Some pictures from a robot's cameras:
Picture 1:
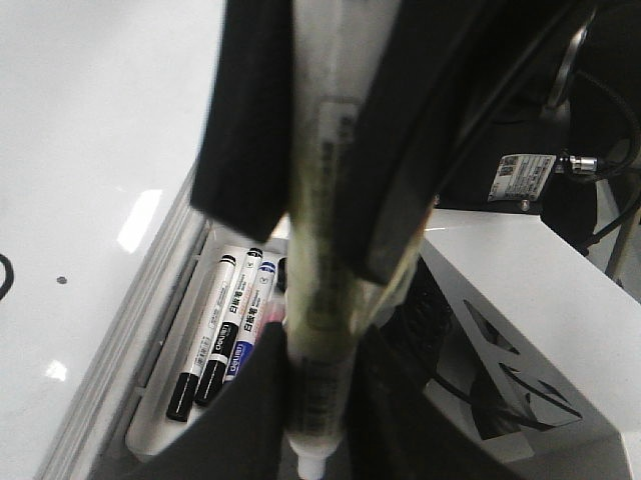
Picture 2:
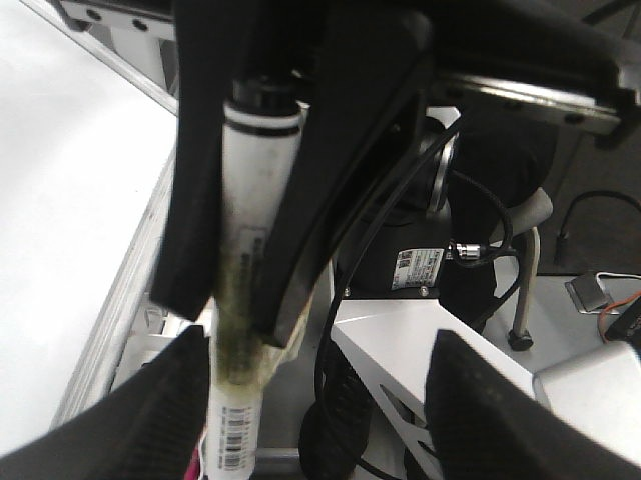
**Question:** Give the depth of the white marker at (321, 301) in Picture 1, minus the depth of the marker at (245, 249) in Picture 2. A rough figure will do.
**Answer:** -3cm

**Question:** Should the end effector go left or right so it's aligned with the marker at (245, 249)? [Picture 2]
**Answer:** left

